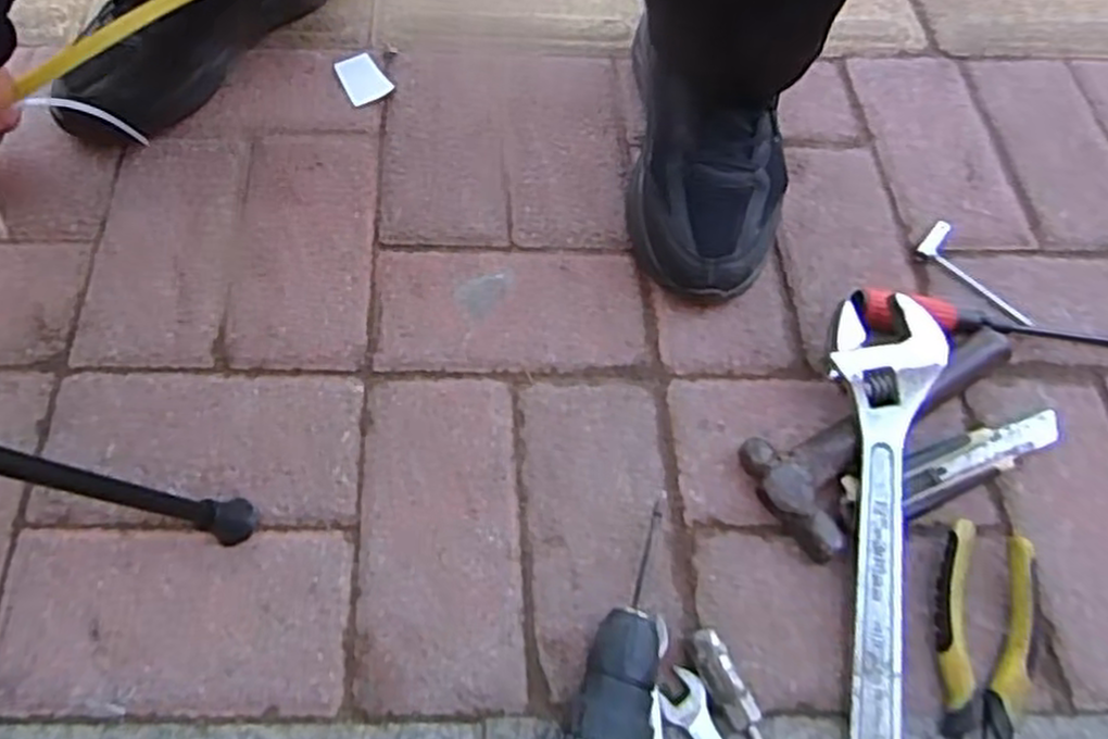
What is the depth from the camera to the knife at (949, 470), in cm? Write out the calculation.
Edges: (843, 514), (1061, 432)
Actual size across the line of sight ~ 14.4 cm
Size in the image = sqrt((1061 - 843)**2 + (514 - 432)**2) = 233 px
Focal length ~ 790 px
Depth = focal length * actual size / size in the image = 790 * 14.4 / 233 = 48.8 cm
